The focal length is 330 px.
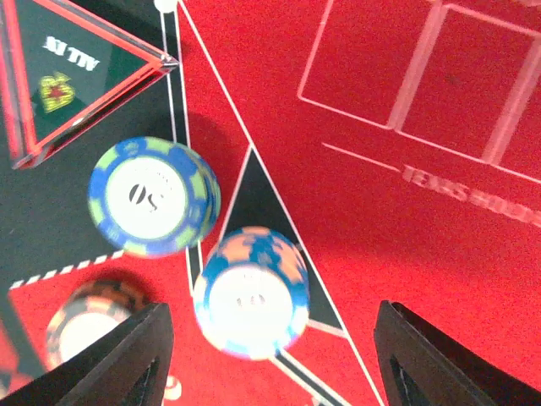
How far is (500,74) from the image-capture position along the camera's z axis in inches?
4.46

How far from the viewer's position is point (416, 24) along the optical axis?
0.11 m

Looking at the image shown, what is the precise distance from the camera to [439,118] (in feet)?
0.38

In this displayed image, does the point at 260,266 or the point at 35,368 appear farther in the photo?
the point at 35,368

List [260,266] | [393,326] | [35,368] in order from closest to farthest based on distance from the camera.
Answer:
[393,326], [260,266], [35,368]

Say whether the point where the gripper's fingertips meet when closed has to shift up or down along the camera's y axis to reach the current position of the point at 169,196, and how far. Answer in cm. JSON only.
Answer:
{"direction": "up", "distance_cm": 3.6}

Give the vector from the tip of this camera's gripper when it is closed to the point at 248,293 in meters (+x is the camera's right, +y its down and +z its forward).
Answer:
(-0.008, -0.004, 0.017)

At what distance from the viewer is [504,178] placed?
0.12 metres

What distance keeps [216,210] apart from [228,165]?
0.02 metres

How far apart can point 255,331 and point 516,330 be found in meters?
0.10

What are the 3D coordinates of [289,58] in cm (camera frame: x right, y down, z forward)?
(0.7, -5.1, 11.6)

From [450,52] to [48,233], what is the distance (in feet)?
0.54

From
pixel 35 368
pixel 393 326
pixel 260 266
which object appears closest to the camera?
pixel 393 326

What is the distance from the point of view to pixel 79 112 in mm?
118

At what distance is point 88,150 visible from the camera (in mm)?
125

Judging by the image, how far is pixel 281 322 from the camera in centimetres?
11.3

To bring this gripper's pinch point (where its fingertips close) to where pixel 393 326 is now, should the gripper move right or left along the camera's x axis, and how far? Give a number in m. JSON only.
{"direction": "right", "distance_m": 0.030}

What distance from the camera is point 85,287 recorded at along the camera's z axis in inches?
5.11

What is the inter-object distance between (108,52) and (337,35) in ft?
0.26

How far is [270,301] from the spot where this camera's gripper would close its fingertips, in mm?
17

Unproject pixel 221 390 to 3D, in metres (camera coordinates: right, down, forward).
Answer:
(-0.020, 0.079, 0.138)

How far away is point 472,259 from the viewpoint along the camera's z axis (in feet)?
0.41

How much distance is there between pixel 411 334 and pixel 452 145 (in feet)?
0.25

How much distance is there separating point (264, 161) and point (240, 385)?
3.68 inches

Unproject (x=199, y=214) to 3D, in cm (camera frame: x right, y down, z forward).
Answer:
(-2.3, 0.4, 10.9)

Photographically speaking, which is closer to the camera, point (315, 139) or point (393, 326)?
point (393, 326)
